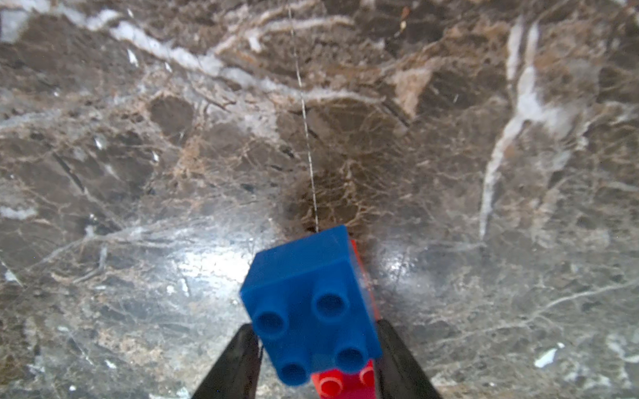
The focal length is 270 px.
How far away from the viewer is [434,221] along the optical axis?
4.20 inches

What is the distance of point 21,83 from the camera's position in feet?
0.304

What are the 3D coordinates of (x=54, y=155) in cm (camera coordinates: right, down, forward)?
(-10.4, -1.6, 10.1)

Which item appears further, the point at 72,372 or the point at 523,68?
the point at 72,372

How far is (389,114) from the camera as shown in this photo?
0.308 ft

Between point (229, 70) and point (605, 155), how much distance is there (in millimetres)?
136

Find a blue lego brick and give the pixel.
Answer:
(313, 303)

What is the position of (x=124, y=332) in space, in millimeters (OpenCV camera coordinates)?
(-94, 59, 129)

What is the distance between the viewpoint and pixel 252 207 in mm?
106

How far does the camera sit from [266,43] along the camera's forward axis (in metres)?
0.087

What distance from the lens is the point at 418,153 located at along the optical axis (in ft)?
0.322

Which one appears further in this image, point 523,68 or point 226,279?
point 226,279

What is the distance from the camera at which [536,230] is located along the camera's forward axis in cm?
10.7

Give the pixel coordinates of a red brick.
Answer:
(332, 383)

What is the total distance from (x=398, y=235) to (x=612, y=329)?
104 millimetres

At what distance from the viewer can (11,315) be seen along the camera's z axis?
12.7cm

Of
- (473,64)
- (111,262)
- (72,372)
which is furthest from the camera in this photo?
(72,372)

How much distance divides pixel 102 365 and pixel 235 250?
0.096 meters

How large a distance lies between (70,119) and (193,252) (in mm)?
65
